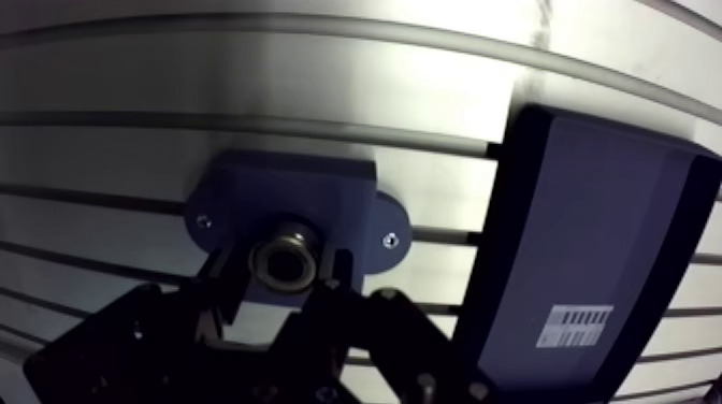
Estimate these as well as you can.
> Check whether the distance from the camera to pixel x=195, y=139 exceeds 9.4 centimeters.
Yes.
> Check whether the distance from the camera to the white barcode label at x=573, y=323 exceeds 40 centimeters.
No.
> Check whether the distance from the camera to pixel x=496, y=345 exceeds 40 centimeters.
No.
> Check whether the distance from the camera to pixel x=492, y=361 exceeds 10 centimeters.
Yes.
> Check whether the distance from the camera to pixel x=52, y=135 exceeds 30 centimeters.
No.
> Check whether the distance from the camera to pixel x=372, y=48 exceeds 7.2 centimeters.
Yes.
